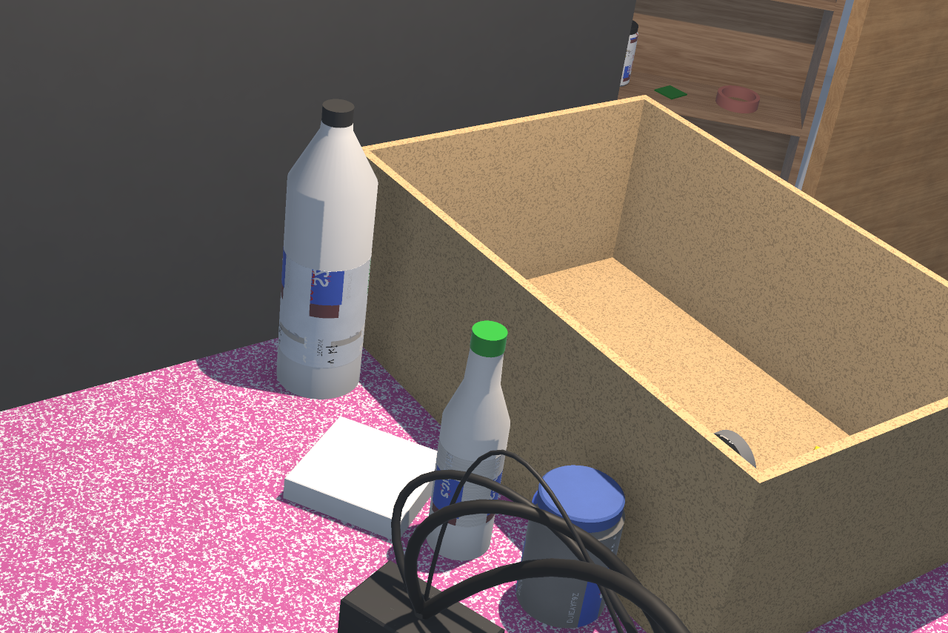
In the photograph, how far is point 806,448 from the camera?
1471 millimetres

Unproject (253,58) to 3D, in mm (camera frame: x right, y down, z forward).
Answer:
(-267, -313, 1691)

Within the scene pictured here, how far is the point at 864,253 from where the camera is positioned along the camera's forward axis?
142.6 centimetres

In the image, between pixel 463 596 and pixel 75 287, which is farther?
pixel 75 287

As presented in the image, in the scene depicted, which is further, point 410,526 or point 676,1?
point 676,1

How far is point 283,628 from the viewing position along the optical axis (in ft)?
3.838

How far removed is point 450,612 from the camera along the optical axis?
1.136 metres

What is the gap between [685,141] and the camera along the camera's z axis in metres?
1.608

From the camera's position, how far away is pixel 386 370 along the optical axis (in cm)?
150.2

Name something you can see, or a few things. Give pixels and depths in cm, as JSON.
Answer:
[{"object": "box", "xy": [361, 476], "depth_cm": 130.9}]

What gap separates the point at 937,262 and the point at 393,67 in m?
1.645

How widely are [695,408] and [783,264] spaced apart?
186mm

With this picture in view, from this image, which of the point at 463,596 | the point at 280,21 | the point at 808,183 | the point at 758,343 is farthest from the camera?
the point at 808,183

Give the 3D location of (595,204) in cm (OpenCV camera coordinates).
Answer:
(14.7, -13.5, 169.5)

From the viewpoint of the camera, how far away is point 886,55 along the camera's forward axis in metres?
2.526

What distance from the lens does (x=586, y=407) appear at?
1.216 metres

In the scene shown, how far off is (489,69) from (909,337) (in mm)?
758

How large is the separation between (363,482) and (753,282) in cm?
53.1
